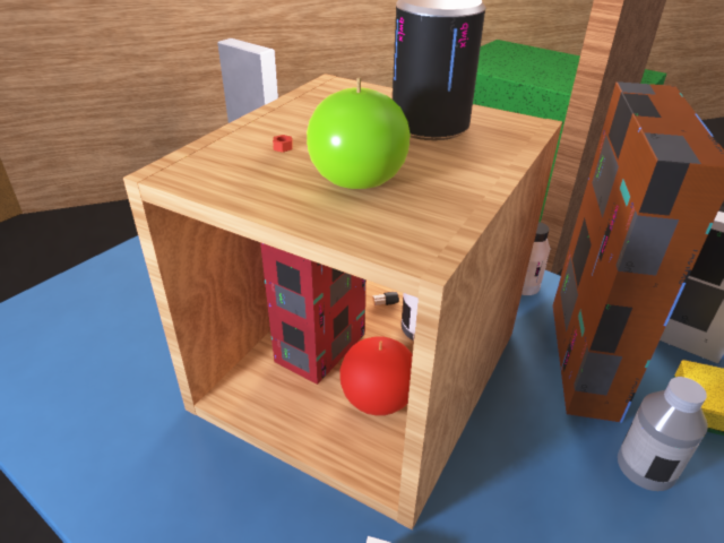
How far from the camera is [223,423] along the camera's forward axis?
58.6 centimetres

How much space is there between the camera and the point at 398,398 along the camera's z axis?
55.3cm

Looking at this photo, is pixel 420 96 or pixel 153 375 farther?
pixel 153 375

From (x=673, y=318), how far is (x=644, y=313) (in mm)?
204

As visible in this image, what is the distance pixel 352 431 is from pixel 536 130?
0.34m

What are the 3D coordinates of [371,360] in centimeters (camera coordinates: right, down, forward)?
(0.9, 8.7, 55.3)

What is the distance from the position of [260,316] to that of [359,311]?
0.12 m

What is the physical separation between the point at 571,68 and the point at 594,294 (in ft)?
7.28

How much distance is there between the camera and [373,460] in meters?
0.55

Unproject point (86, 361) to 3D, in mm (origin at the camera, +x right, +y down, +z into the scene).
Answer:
(-325, 106, 667)

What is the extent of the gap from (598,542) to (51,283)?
735 millimetres

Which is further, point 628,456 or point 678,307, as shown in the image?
point 678,307

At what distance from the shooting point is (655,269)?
489 mm

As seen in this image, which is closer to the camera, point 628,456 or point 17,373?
point 628,456

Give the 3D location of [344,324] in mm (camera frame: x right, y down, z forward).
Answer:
(-19, 58, 628)

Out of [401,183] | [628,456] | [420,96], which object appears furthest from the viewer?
[628,456]

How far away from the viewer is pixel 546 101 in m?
2.27

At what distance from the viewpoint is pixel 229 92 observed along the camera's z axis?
1951 mm

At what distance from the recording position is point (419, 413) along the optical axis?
1.362 ft

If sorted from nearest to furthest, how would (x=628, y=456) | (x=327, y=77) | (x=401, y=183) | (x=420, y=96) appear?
(x=401, y=183)
(x=420, y=96)
(x=628, y=456)
(x=327, y=77)

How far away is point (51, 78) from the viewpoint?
7.790ft

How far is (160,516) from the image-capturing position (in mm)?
515

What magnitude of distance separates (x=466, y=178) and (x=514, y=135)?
0.336ft
